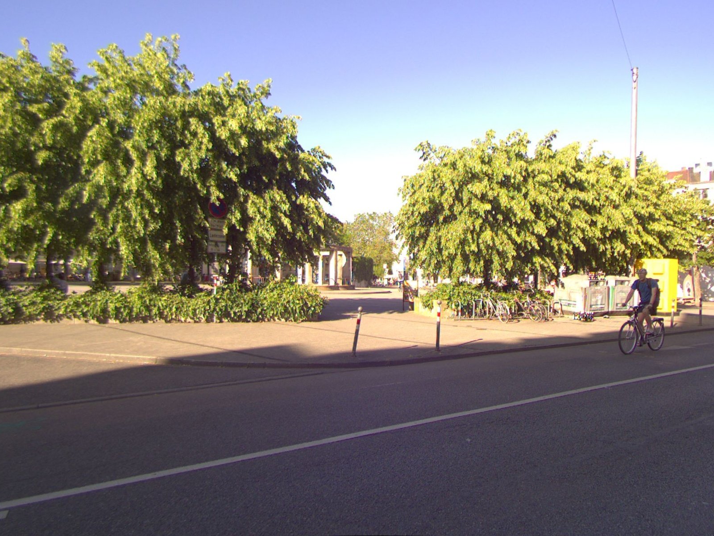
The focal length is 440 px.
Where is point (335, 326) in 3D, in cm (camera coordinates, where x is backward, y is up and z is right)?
(-1256, -161, -59)

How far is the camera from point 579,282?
1658cm

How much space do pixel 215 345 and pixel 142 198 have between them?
5.07 metres

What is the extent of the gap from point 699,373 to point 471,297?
30.6ft

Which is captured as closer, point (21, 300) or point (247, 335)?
point (247, 335)

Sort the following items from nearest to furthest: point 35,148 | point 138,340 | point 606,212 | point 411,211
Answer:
1. point 138,340
2. point 35,148
3. point 411,211
4. point 606,212

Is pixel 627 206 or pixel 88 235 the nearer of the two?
pixel 88 235

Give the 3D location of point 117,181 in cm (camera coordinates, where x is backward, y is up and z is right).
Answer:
(-1172, 214, -619)

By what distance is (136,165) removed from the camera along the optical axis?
11.9 m

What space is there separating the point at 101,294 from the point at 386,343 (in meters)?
8.65

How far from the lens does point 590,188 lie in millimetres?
17493

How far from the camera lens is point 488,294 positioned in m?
16.2

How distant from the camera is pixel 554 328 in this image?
508 inches

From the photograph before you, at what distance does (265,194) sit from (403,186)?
630 centimetres

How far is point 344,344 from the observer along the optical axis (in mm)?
9901

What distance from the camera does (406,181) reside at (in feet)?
56.6

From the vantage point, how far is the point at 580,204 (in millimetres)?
17803

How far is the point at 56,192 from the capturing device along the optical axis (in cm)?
1244

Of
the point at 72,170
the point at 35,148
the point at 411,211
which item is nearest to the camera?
the point at 35,148

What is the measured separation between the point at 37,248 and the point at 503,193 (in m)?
14.9

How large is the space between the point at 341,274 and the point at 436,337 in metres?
27.8

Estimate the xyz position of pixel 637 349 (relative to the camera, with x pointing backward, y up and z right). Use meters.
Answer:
(-9.67, -1.77, 6.37)
